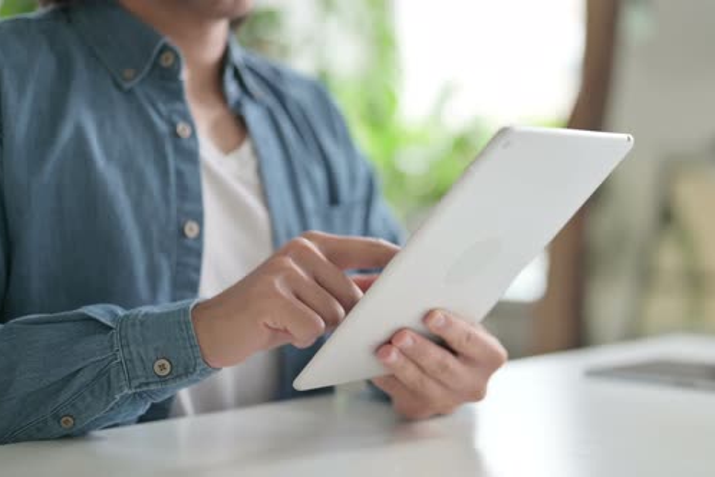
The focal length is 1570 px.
<question>What's the spatial distance between the tablet near (471, 242) and the shirt cuff near (161, 348)?</question>
<answer>Close to 0.24 m.</answer>
<question>So is the tablet near (471, 242) further from the camera than 2.3 m, would you say?</question>
<answer>no</answer>
<question>what is distance of the white t-shirt to the camera</question>
<answer>Depth: 1.44 m.</answer>
<question>Which sits further from the lens, the shirt cuff or the point at (65, 71)?</question>
<answer>The point at (65, 71) lies farther out.</answer>
